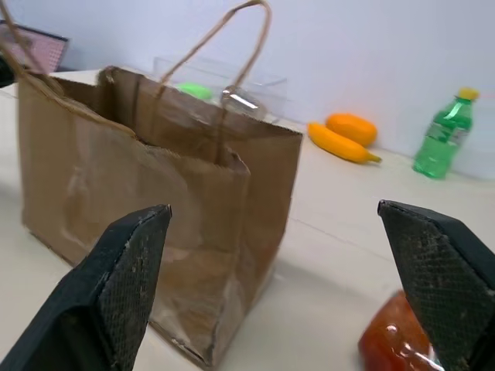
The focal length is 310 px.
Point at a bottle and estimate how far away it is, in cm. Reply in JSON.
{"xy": [449, 129], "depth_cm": 52.3}
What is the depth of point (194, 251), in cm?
16.7
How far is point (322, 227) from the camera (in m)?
0.354
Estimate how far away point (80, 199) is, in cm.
19.4
